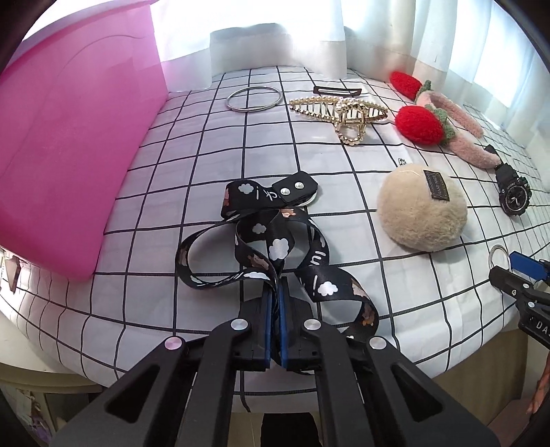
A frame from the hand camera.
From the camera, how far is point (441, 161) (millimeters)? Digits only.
179
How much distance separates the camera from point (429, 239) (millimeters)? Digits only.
112
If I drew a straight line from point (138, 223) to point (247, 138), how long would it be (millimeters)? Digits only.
131
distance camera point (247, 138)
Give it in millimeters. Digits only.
195
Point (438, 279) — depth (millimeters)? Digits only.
122
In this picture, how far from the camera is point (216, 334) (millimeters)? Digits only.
71
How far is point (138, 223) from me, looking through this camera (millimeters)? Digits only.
157
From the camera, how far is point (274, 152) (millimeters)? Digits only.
184
